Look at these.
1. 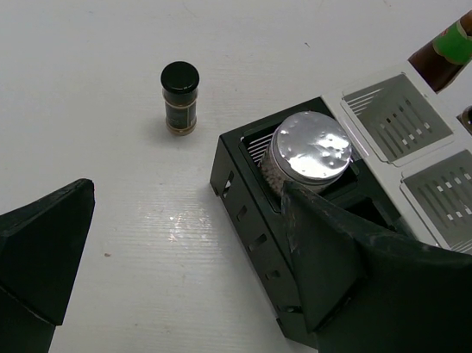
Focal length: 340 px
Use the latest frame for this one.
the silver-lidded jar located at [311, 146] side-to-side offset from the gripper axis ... 0.088 m right
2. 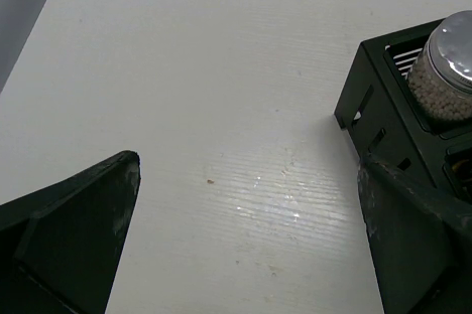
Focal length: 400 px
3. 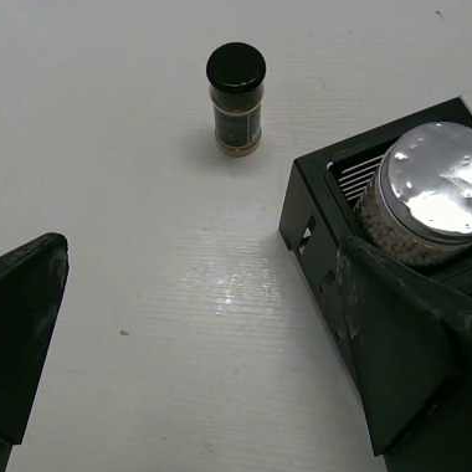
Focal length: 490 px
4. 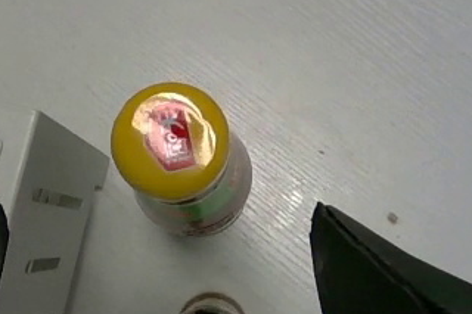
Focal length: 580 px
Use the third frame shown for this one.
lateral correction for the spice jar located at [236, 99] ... Right
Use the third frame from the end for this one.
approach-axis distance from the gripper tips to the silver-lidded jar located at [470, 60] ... 0.097 m
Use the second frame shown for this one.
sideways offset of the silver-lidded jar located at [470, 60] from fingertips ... 0.132 m right
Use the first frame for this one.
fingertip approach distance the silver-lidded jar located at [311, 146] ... 0.078 m
